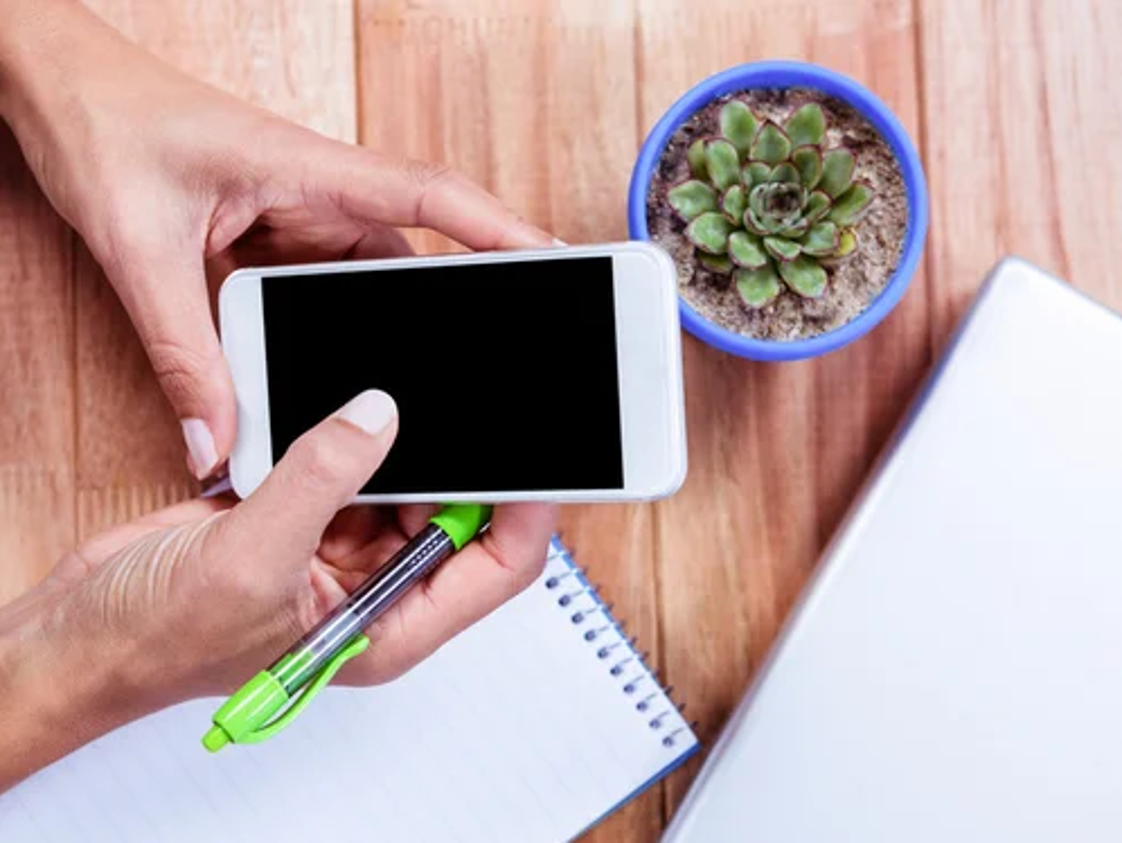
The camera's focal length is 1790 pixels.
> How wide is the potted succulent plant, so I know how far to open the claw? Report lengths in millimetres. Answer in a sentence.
That'd be about 94 mm.
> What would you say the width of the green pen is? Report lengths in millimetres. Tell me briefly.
Around 14 mm across.
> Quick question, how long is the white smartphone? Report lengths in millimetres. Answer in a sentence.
It's 139 mm long.
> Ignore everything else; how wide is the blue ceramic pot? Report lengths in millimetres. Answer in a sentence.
It's about 94 mm across.
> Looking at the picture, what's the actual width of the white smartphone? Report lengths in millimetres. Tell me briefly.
Something like 74 mm.
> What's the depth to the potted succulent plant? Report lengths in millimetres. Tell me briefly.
Estimated at 556 mm.
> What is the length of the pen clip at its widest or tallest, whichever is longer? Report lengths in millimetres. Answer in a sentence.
I'd say 50 mm.
